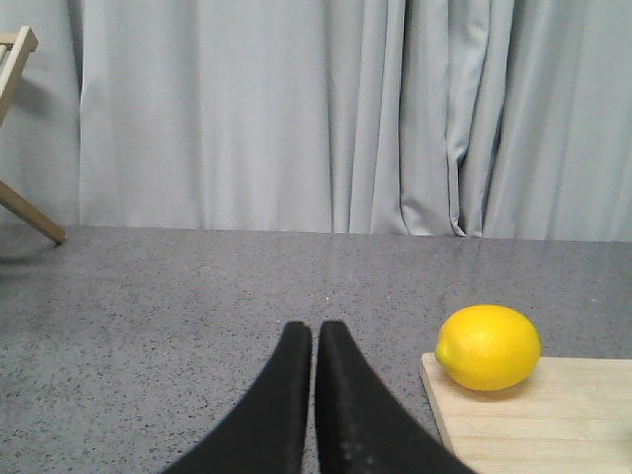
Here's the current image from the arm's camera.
So how far away from us is the spot at (165,286) in this picture?
Answer: Around 582 millimeters.
Measure the spot at (303,102) to the lemon near (491,347), straight line.
Answer: That's roughly 434 millimeters.
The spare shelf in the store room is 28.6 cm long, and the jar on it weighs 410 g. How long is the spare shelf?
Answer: 28.6 cm
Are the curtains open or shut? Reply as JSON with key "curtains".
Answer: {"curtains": "shut"}
How far does the camera sit from the lemon near (491,347)?
Answer: It's 375 millimeters away.
Calculate the distance from the spot at (573,185) to the spot at (187,162).
Answer: roughly 591 millimeters
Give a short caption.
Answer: Gripper over a speckled grey countertop
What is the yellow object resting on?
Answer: The yellow object is resting on a light wooden board.
